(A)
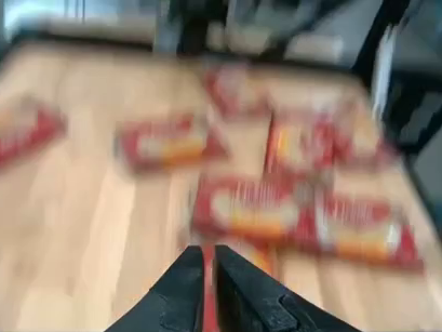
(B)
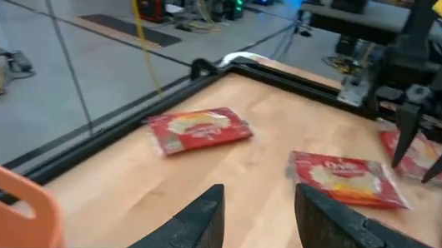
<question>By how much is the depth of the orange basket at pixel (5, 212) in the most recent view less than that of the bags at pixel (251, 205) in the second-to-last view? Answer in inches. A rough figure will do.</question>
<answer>8</answer>
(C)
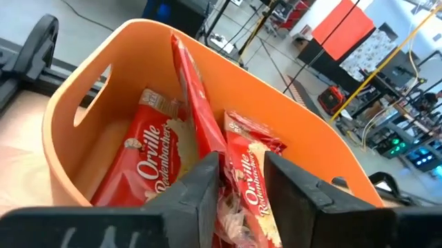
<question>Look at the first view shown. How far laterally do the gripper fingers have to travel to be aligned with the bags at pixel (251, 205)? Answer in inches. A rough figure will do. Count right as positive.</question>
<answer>3</answer>
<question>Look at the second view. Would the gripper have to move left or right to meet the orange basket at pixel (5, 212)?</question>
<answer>left</answer>
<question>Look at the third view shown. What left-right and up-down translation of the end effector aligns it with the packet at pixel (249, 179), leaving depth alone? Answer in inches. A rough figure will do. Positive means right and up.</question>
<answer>1, -3</answer>
